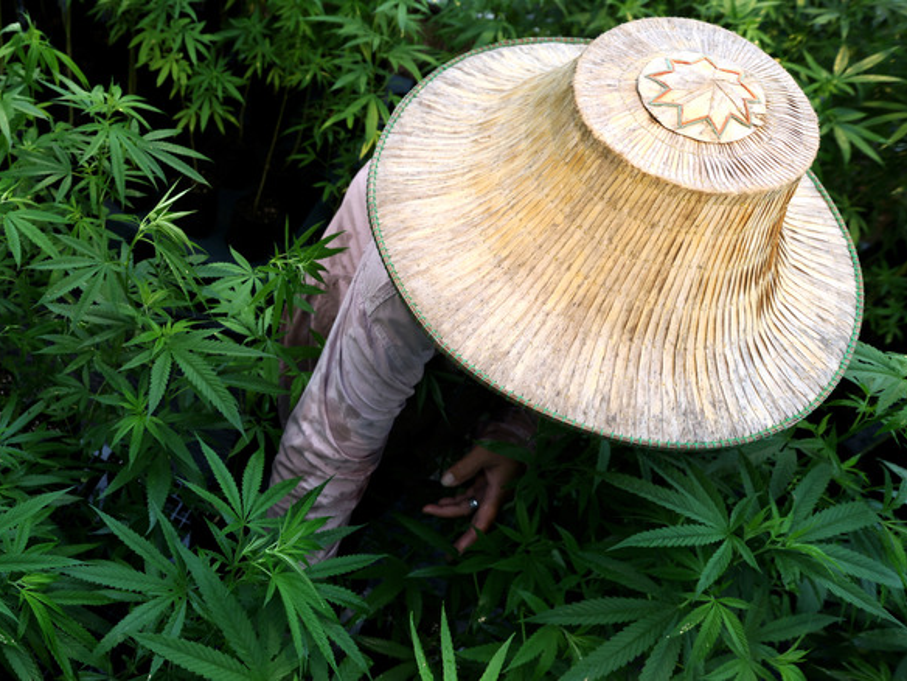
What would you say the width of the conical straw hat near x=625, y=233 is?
about 44.9 cm
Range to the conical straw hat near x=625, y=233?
about 82.9 cm
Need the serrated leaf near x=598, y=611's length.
about 12.4 cm
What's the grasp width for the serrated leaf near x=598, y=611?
about 2.3 cm
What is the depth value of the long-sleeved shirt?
about 107.8 cm
